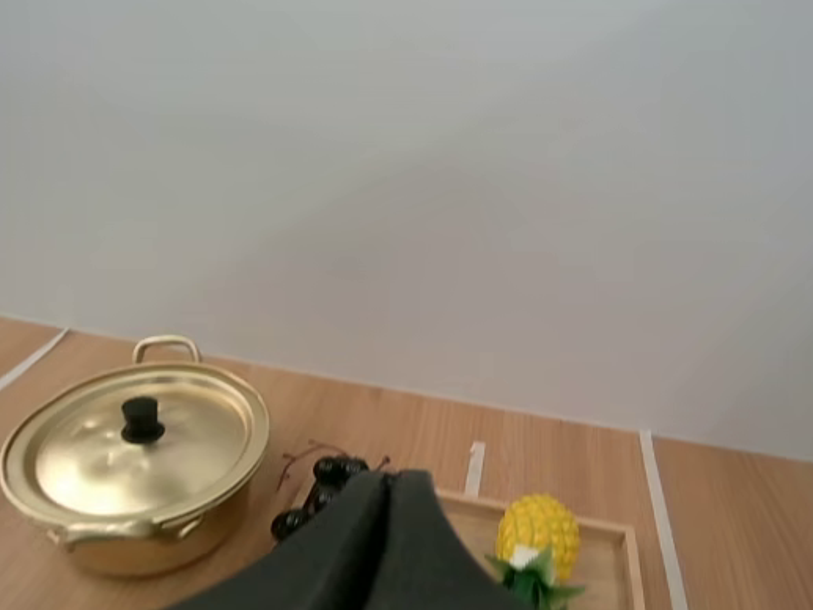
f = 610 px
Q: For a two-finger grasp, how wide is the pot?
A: 167 mm
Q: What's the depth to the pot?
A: 402 mm
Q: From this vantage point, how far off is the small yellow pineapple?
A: 401 mm
